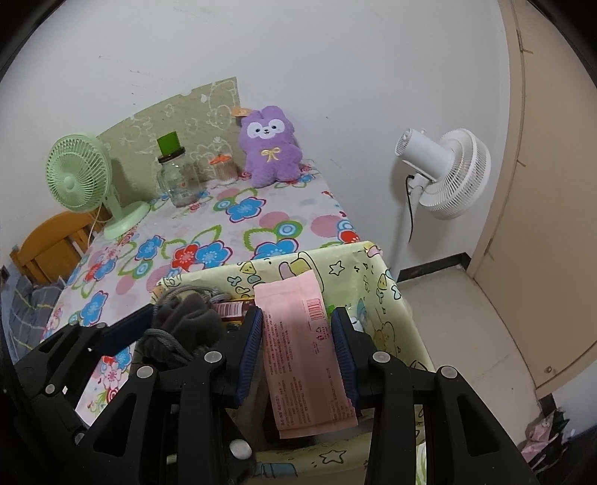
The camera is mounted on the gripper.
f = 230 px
The z-distance from the camera to the surface at (182,275) is 18.1cm.
Looking through the camera, the flat pink printed packet at (299,336) is about 11.3cm away.
Between the surface at (145,119) and the surface at (437,307), the one that lies farther from the camera is the surface at (437,307).
Seen from the camera, the surface at (252,77) lies at a depth of 45.8cm.
The camera is separated from the surface at (337,93) by 51.5cm.
